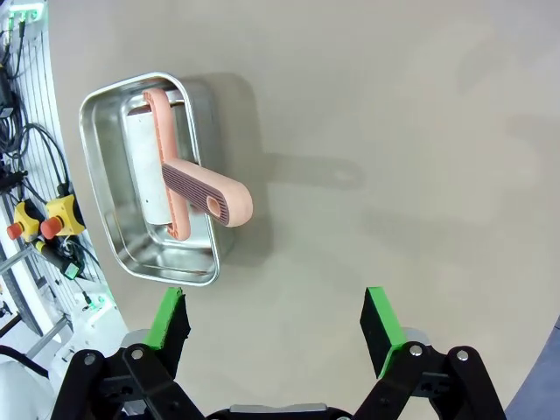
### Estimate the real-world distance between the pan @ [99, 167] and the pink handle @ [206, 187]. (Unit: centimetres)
They're about 16.5 cm apart.

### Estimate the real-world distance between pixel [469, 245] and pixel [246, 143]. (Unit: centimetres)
They're about 21.7 cm apart.

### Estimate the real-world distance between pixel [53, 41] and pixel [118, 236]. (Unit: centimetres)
They're about 26.4 cm apart.

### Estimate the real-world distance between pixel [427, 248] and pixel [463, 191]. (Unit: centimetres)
They're about 6.0 cm apart.

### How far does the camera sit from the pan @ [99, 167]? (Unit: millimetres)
That's 266 mm.

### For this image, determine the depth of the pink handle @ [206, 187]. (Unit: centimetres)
That's 17.3 cm.

